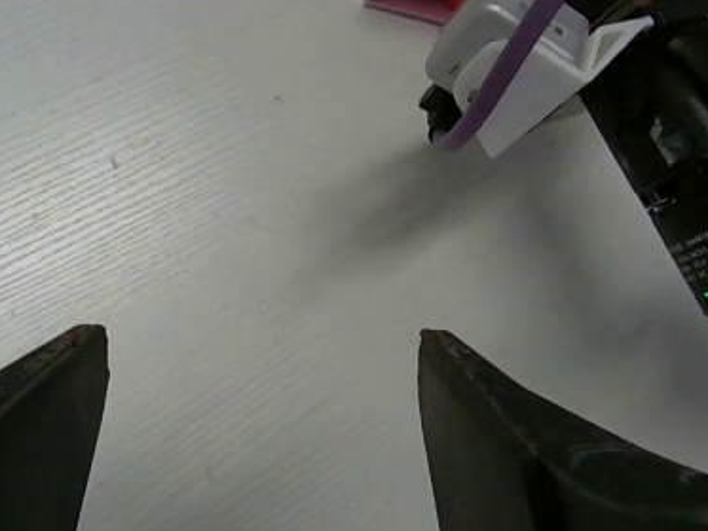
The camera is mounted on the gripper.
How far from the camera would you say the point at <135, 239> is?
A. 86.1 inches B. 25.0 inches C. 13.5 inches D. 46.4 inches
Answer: C. 13.5 inches
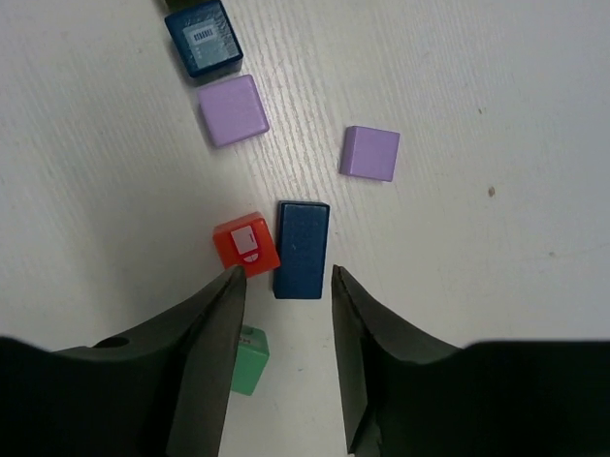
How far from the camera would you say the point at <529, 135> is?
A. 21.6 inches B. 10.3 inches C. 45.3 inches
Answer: B. 10.3 inches
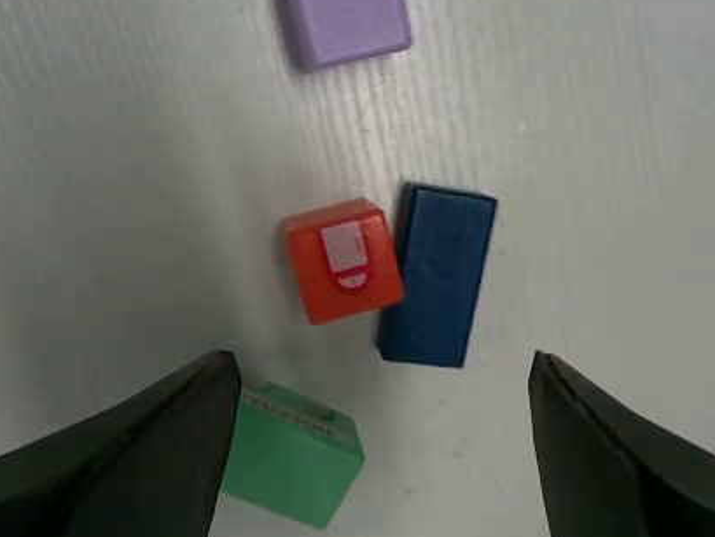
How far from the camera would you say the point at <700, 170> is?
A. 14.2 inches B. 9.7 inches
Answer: B. 9.7 inches
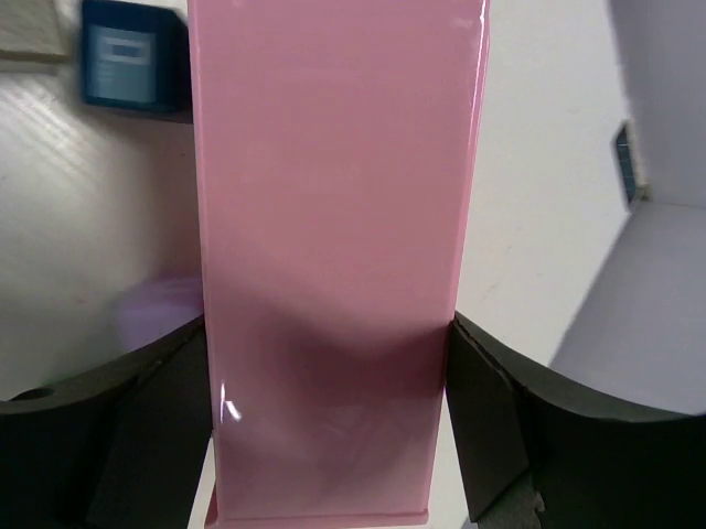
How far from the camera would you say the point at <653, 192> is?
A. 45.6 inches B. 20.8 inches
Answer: B. 20.8 inches
